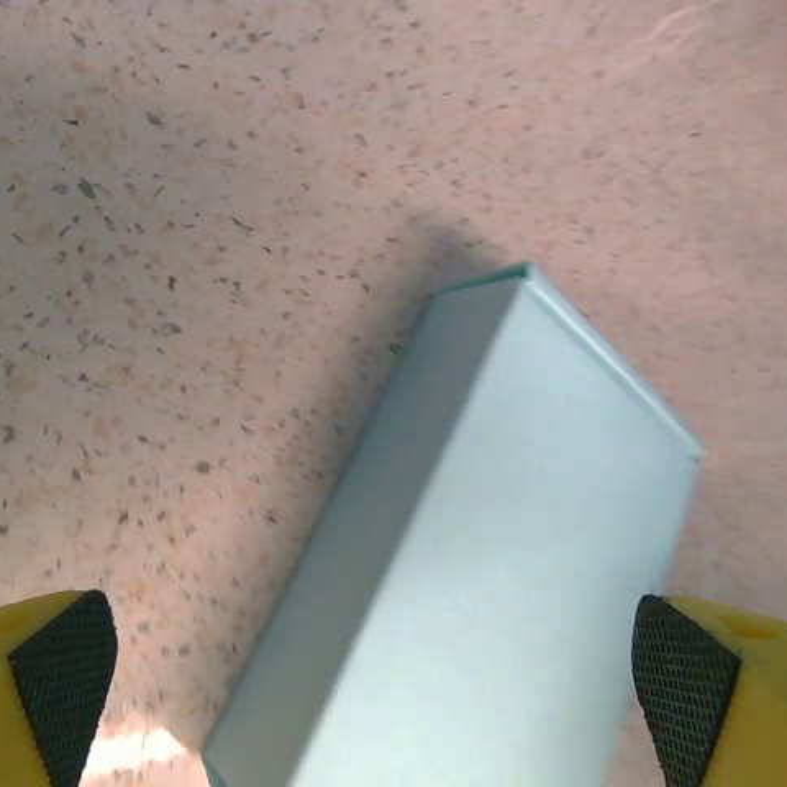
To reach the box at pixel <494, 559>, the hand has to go right.
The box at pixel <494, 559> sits sixteen centimetres from the camera.
